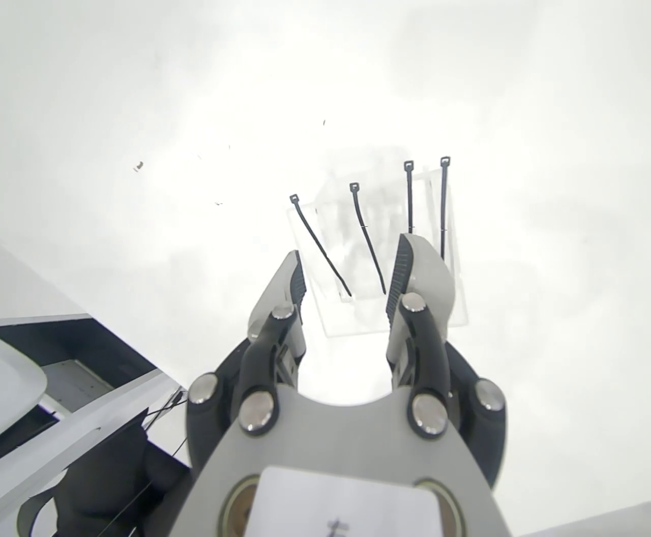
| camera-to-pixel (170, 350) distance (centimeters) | 25.6 |
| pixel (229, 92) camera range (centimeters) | 16.0 |
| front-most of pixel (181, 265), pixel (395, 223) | pixel (395, 223) |
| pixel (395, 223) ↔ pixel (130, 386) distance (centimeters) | 54.4 |
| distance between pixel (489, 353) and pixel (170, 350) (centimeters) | 32.2 |
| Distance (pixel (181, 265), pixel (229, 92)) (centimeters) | 15.7 |
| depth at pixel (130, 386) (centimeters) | 40.1 |
